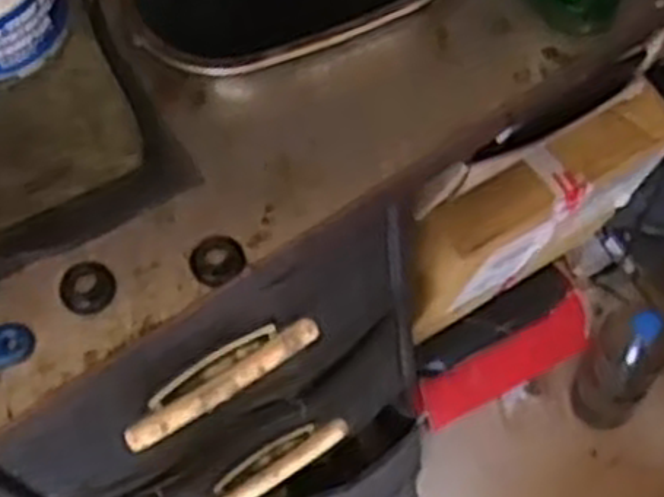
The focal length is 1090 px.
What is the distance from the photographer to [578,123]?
0.981m

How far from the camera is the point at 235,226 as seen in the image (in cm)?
63.2

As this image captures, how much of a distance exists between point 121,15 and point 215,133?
105mm

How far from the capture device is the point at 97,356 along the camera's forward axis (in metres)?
0.603

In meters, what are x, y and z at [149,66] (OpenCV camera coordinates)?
(-0.112, -0.113, 0.677)

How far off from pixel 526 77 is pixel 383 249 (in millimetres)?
175

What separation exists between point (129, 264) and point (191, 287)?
3.9 centimetres

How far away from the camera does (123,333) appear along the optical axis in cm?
60.6

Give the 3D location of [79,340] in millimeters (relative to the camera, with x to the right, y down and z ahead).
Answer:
(-140, 51, 608)

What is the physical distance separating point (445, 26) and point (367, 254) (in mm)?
170

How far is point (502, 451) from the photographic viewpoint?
139.4 centimetres

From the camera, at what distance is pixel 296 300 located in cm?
73.1

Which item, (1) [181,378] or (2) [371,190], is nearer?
(2) [371,190]

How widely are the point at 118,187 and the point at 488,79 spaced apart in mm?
231

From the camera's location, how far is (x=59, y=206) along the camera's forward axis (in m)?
0.640

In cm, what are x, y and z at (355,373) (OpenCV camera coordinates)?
(1.9, 10.3, 89.2)

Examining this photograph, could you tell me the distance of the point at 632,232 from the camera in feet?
4.104

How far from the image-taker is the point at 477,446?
4.593 ft

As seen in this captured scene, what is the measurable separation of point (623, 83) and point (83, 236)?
1.812 ft
